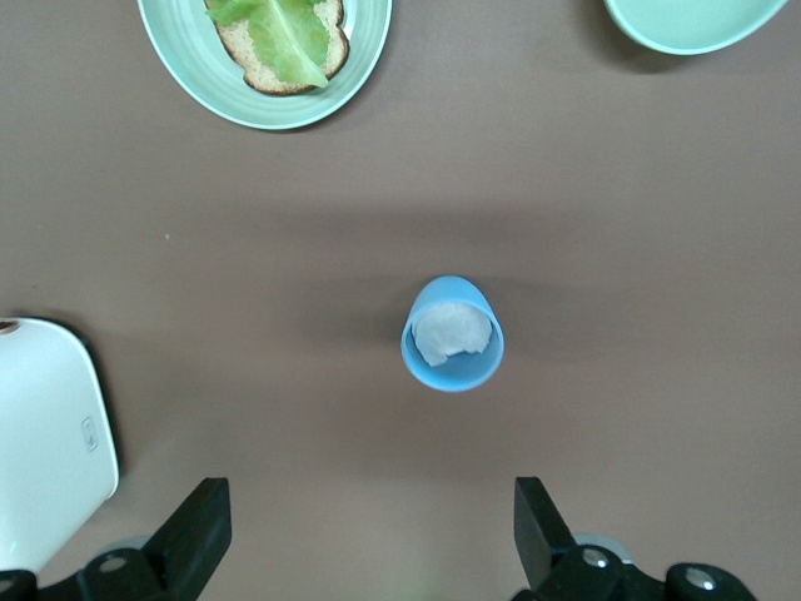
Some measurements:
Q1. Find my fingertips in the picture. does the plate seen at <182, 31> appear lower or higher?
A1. Higher.

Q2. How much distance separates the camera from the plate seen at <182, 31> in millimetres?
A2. 395 mm.

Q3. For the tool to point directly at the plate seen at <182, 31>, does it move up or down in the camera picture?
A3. Up.

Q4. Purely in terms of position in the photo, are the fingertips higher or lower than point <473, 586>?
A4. Higher.

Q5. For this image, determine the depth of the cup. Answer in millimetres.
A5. 414 mm.

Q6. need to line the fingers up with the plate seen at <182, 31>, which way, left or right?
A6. Left.

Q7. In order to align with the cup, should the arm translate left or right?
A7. Right.

